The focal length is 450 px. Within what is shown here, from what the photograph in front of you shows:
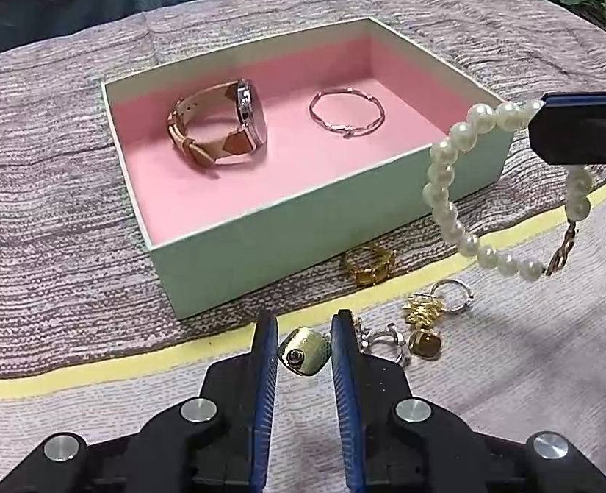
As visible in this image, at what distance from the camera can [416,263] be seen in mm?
218

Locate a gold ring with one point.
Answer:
(367,265)

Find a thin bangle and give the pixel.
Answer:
(347, 111)

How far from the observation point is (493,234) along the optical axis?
8.85 inches

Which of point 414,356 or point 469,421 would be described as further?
point 414,356

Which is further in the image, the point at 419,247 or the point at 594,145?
the point at 419,247

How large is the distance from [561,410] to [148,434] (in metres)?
0.162

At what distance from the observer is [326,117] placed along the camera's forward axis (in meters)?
0.297

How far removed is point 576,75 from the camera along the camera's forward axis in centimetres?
39.7

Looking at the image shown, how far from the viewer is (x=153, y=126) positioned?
0.278 metres

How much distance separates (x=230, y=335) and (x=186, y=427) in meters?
0.117

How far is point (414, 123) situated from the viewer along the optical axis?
0.957 feet

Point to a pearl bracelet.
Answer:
[446, 181]

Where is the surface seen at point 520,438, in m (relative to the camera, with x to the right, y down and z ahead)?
(0.085, 0.077, 0.152)

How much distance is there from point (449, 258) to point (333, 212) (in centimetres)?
6.9

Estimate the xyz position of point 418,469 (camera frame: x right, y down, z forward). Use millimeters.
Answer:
(20, 40, 72)

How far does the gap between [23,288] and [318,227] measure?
0.154 metres

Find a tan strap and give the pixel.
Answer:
(222, 133)

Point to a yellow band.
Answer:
[9,383]

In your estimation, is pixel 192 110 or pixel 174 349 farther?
pixel 192 110

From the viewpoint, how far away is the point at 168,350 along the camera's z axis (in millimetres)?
187

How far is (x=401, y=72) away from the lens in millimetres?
295
